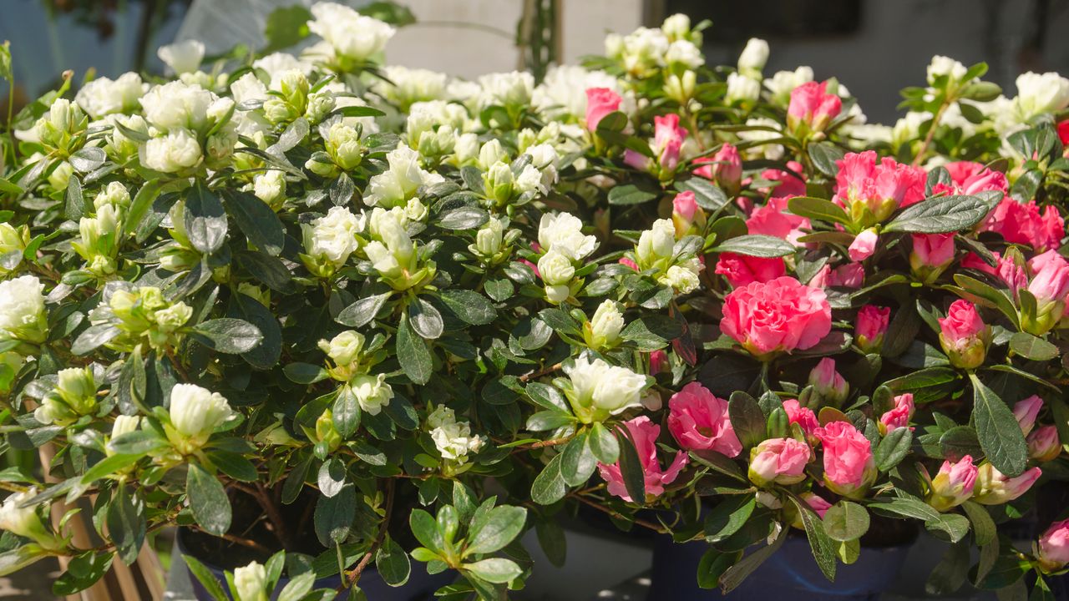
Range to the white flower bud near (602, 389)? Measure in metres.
~0.535 metres
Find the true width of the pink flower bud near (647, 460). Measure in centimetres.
~3.9 centimetres
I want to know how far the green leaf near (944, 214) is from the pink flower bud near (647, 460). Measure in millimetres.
~192 millimetres
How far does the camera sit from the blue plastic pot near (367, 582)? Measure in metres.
~0.623 metres
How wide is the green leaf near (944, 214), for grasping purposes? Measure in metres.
~0.017 metres
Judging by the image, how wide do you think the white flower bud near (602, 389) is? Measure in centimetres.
~3.3 centimetres
